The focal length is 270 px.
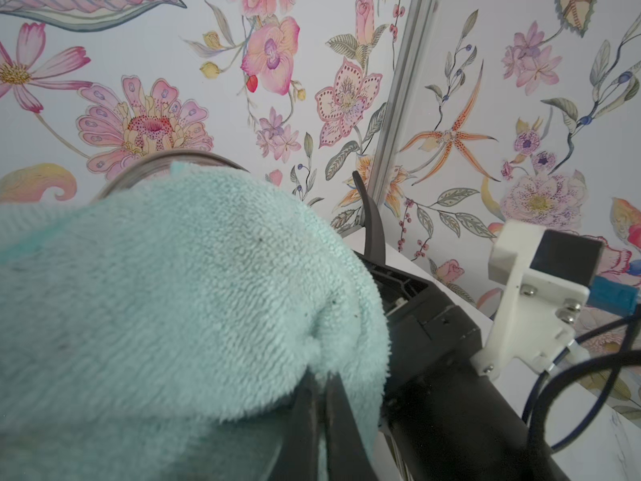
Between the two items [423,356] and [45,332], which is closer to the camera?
[45,332]

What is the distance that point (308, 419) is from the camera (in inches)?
2.86

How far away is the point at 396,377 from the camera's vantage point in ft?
0.37

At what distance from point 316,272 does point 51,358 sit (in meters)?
0.07

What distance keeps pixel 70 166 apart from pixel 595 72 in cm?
69.9

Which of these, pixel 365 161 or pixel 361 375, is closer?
pixel 361 375

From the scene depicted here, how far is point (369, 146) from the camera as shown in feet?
2.12

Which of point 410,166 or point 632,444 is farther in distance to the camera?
point 410,166

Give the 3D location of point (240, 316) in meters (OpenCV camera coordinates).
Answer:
(-0.024, 0.021, 0.082)

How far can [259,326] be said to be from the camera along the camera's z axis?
0.08 m

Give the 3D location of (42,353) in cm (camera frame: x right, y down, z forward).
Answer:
(-6.5, 2.5, 6.4)

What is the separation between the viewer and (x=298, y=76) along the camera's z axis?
435mm

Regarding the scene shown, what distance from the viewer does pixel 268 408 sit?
0.267 feet

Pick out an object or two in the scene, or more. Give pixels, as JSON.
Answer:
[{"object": "cloth", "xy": [151, 311]}]

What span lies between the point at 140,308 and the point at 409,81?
0.64m

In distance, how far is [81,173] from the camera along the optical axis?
319mm

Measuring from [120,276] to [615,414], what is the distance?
0.70 metres

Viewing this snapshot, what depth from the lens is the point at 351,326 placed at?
9.4cm
